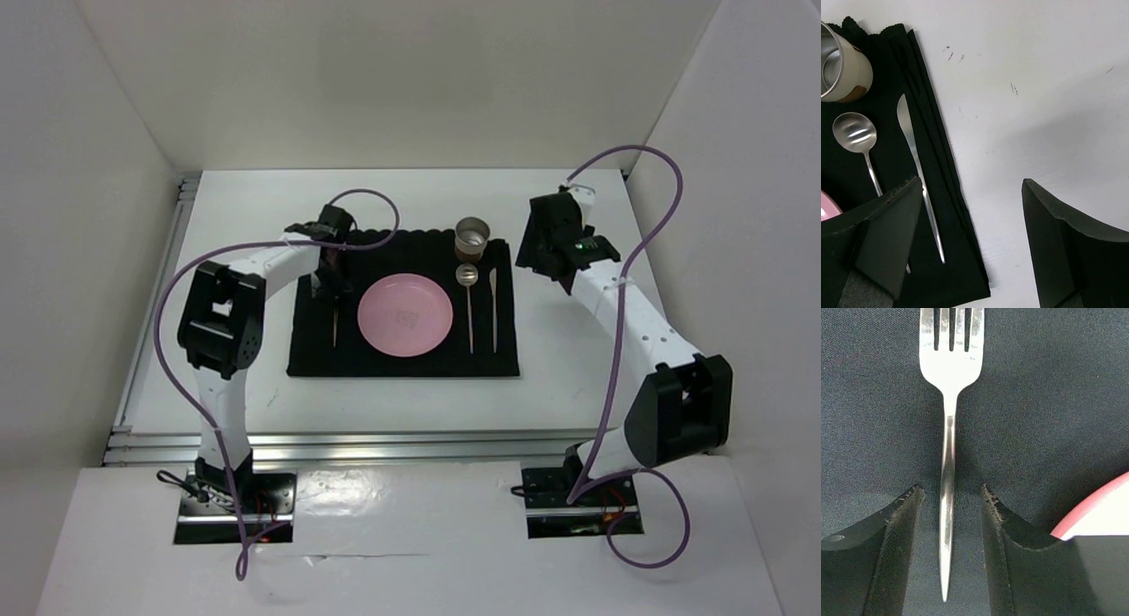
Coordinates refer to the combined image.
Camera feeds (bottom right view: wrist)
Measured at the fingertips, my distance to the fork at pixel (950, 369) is 0.068 m.
